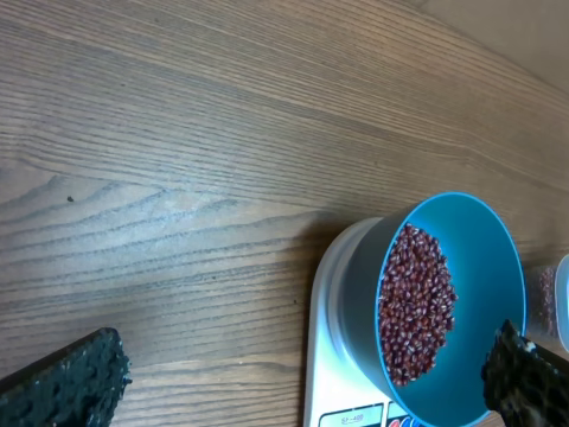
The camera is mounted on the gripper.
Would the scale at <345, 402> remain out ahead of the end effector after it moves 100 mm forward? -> yes
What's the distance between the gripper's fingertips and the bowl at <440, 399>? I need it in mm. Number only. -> 252
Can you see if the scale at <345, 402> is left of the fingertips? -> no
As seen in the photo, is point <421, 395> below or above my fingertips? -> below
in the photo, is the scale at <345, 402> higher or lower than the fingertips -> lower
